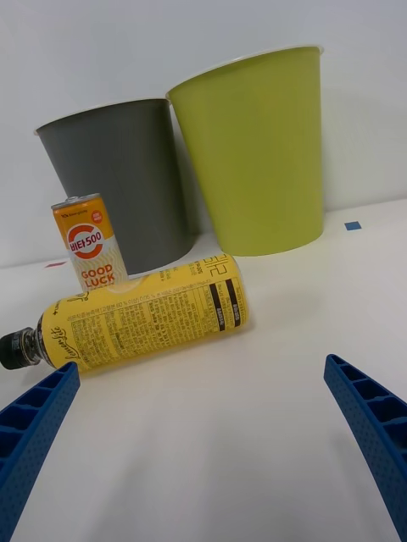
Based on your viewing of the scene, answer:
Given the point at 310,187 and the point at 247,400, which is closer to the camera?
the point at 247,400

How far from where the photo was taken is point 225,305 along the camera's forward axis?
0.855 ft

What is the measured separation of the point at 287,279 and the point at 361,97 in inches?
13.39

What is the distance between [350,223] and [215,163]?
0.22 metres

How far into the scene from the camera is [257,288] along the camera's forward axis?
14.20 inches

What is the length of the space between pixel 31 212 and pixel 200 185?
0.42m

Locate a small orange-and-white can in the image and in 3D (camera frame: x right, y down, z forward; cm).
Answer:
[88,246], at (-11.5, -2.6, 33.6)

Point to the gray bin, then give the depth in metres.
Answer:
[128,174], 0.447 metres

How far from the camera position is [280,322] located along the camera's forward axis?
0.941 feet

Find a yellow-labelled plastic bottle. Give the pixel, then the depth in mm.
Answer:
(140, 315), 256 mm

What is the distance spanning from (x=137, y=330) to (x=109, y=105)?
0.30m

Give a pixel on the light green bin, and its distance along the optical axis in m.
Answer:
(259,148), 0.389 m

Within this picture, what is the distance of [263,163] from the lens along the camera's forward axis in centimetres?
39.6

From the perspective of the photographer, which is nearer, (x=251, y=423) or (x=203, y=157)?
(x=251, y=423)

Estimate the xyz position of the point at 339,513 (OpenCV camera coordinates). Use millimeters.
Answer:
(58, 102, 139)

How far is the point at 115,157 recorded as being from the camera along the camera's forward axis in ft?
1.42

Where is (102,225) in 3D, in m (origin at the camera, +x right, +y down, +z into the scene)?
(-0.102, -0.047, 0.340)

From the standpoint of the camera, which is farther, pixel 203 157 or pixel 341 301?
pixel 203 157

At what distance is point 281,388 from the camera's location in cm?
21.4

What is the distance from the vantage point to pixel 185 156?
561 millimetres

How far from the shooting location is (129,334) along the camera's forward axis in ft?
0.84
